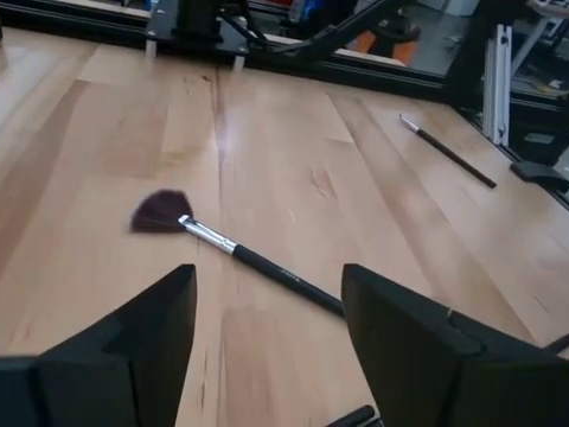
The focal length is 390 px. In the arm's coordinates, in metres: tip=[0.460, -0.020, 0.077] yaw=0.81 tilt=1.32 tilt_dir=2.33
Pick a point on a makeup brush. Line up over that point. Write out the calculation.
Makeup brush: pixel (164, 215)
Going straight down, the gripper lands at: (225, 423)
Offset right in the image ≈ -0.044 m
Offset up in the image ≈ 0.121 m
Image right, in the arm's axes = (cos(yaw), sin(yaw)) = (cos(0.81), sin(0.81)) = (0.689, 0.724)
Image up, in the arm's axes = (-sin(yaw), cos(yaw)) = (-0.724, 0.689)
Move = offset right * image right + offset up * image up = -0.044 * (0.689, 0.724) + 0.121 * (-0.724, 0.689) = (-0.118, 0.052) m
Target = tip + move = (0.460, -0.020) + (-0.118, 0.052) = (0.342, 0.032) m
Length of the move = sqrt((-0.118)^2 + 0.052^2) = 0.129 m
Already lined up (within 0.02 m)? 0.129 >= 0.02, so no
